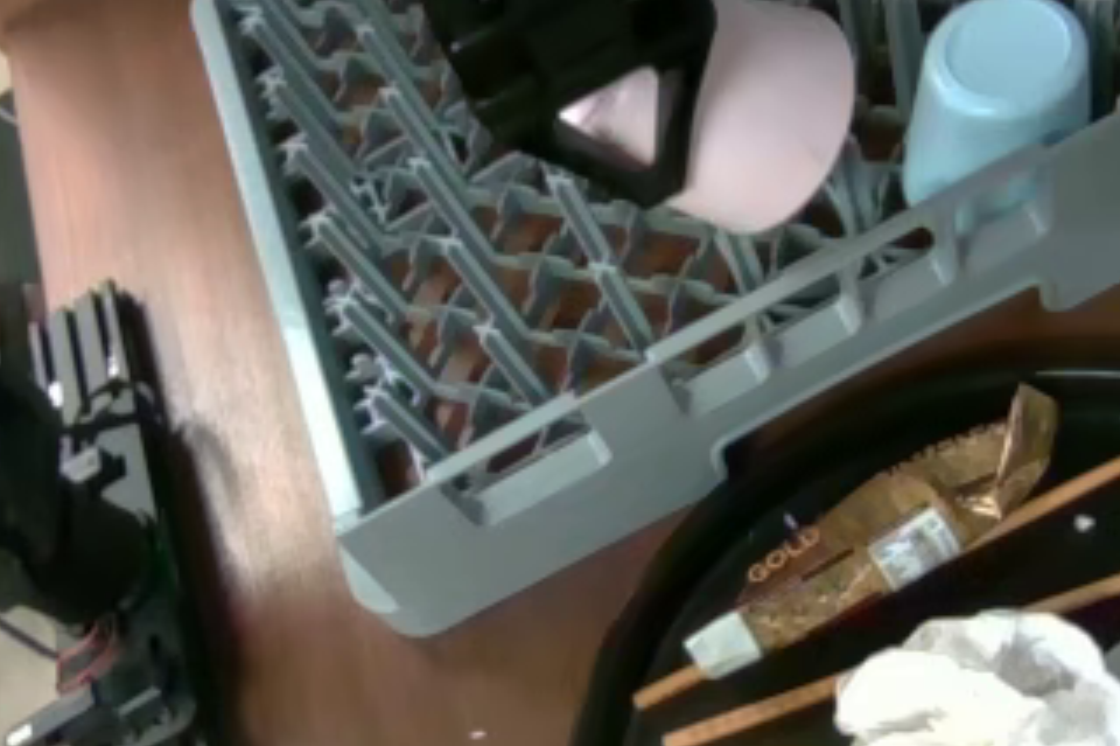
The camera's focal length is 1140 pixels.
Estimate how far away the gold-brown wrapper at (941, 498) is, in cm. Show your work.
Actual size: about 13.9 cm
Opposite edges: (742, 618), (1051, 433)
Apparent size = sqrt((1051 - 742)^2 + (618 - 433)^2) = 360 px
Distance = focal length * actual size / apparent size = 1140 * 13.9 / 360 = 44.0 cm
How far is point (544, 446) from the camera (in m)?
0.470
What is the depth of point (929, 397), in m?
0.462
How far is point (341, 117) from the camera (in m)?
0.671
